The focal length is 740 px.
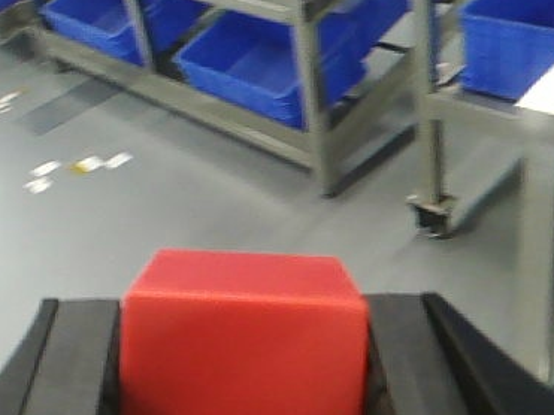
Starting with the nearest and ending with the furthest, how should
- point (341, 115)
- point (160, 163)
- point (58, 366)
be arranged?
point (58, 366) → point (341, 115) → point (160, 163)

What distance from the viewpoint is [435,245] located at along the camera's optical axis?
1.640 metres

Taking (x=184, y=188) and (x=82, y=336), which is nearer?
(x=82, y=336)

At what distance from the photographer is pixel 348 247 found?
5.489 feet

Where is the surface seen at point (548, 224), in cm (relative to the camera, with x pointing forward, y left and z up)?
(85.4, -30.2, -1.8)

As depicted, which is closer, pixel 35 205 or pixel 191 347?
pixel 191 347

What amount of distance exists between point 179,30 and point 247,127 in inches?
19.43

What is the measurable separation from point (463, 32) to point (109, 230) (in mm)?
967

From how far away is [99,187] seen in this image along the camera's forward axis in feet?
6.479

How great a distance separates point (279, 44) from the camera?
210.1 cm

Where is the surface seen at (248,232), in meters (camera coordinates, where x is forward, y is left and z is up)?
(1.758, 0.069, -0.059)

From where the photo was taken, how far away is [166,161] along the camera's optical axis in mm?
2028

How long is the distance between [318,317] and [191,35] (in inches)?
88.62

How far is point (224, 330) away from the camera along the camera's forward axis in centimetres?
9.8

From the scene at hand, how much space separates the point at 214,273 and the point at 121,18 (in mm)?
2449

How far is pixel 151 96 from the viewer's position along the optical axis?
2.151 metres

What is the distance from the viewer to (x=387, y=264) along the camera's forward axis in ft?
5.288
